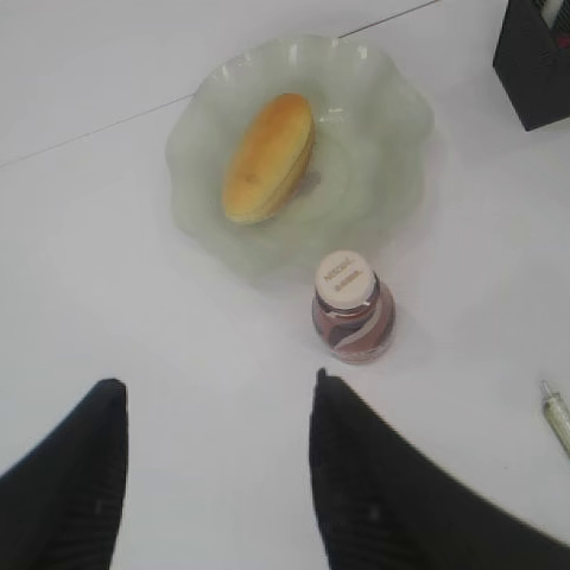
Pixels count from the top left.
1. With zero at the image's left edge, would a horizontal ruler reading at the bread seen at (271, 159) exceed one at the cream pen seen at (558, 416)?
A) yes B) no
B)
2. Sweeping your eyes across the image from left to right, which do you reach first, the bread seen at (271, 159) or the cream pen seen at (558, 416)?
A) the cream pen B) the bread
B)
